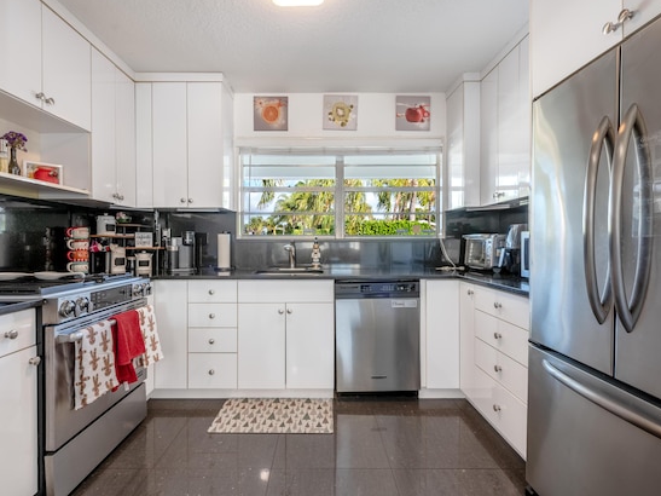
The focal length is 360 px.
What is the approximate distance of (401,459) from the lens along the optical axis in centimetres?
195

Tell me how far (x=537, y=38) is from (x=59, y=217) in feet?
9.80

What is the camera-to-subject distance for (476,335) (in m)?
2.45

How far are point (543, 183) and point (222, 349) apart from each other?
2244 mm

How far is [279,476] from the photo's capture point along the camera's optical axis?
5.85 feet

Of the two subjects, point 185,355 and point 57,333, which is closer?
point 57,333

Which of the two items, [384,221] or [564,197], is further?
[384,221]

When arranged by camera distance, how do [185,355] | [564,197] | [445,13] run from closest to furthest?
[564,197], [445,13], [185,355]

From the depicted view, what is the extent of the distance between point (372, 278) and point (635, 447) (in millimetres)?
1685

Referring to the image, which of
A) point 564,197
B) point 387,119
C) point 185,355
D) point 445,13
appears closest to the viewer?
point 564,197

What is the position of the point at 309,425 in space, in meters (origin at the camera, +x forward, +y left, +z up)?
(2.28, 0.14, -1.14)

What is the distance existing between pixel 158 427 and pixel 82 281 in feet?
3.52

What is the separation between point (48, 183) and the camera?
1.94m

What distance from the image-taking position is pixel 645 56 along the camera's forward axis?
1093mm

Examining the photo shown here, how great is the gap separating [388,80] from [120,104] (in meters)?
2.09

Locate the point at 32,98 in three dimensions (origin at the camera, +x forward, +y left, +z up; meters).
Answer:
(1.78, 1.53, 0.76)

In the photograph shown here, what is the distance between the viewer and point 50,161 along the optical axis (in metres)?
2.22

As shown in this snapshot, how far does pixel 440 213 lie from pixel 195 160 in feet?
7.26

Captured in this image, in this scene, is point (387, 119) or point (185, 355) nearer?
point (185, 355)

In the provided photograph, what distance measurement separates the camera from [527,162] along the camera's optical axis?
86.4 inches

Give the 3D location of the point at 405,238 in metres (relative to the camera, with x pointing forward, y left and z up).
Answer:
(3.31, -0.69, 0.08)

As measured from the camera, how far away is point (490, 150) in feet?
8.89

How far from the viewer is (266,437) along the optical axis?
2.14 m
